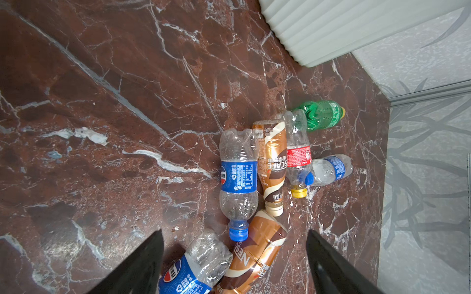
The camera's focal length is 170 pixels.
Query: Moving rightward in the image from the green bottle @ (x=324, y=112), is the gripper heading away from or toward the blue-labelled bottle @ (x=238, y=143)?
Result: away from
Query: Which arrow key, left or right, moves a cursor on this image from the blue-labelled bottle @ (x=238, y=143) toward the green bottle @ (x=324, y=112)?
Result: right
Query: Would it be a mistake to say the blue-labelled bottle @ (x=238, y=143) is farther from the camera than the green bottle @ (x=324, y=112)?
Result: yes
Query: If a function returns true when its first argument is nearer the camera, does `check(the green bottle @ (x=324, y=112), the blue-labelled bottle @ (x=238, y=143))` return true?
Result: no
